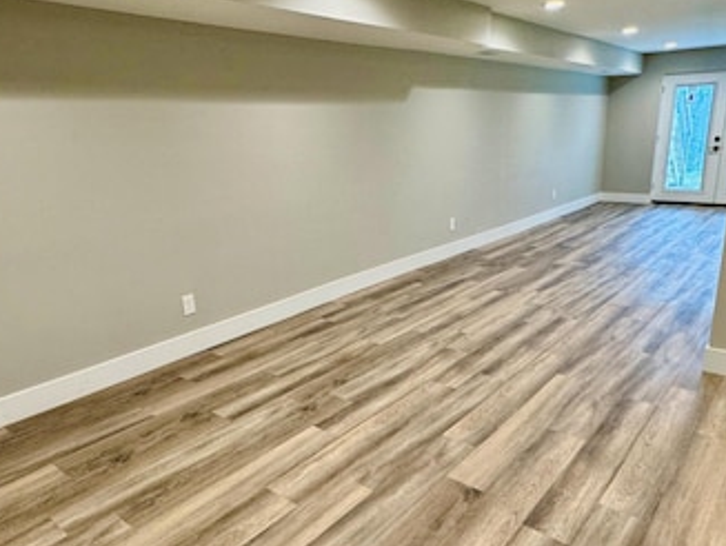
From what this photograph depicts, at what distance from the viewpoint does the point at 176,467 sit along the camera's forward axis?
2379mm

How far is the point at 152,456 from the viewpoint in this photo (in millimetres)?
2460

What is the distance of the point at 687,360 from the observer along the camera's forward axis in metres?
3.36

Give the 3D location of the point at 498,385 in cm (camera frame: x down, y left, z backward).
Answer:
(62, -75, -308)

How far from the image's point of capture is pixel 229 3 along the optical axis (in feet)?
9.44

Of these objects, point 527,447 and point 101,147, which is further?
point 101,147

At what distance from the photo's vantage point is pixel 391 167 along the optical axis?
4.96 metres

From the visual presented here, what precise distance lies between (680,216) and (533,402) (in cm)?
630

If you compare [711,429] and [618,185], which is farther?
[618,185]

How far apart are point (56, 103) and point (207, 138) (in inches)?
34.9

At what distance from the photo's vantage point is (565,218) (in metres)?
7.96

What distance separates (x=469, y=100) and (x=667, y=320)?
301 centimetres

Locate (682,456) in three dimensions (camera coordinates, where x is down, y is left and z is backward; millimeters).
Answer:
(792, -1378, -2410)

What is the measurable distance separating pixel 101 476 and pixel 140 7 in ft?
7.42

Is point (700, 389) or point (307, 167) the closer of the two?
point (700, 389)

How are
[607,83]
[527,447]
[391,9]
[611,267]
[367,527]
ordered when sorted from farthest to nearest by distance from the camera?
[607,83]
[611,267]
[391,9]
[527,447]
[367,527]

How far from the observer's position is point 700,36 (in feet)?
22.2

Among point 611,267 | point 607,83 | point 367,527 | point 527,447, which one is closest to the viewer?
point 367,527

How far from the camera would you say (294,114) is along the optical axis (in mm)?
3982

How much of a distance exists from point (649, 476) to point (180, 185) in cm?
283

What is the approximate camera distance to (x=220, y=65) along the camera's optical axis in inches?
136

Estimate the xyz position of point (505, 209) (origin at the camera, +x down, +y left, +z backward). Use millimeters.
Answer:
(-755, -1711, -6800)

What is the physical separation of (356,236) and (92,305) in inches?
89.5
